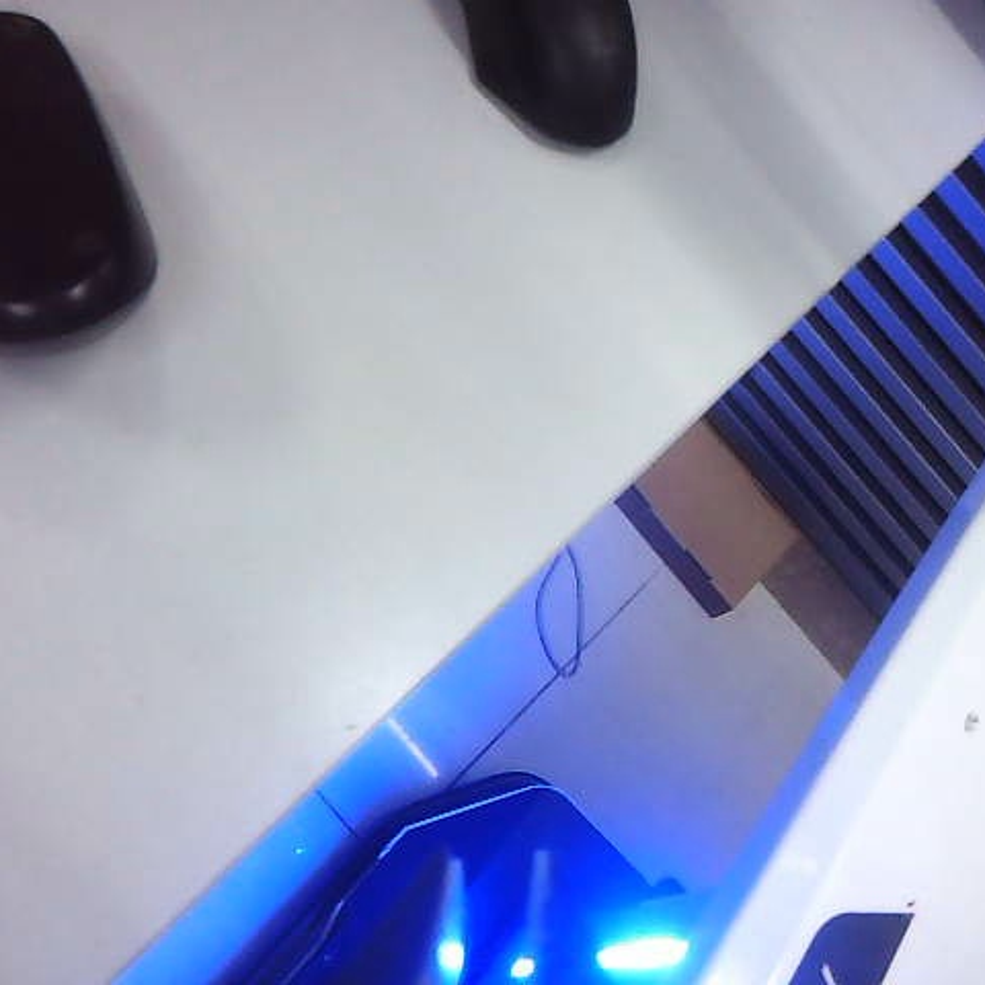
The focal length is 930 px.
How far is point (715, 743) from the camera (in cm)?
117.1
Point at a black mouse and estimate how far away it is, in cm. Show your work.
Position in the image: (559, 60)
Endpoints: (477, 73), (637, 73)
Size in the image = 637 - 477 = 160 px
True size ≈ 6.0 cm
Depth = focal length * true size / size in the image = 930 * 6.0 / 160 = 34.9 cm
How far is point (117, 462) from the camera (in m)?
0.246
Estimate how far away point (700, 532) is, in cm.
120.9
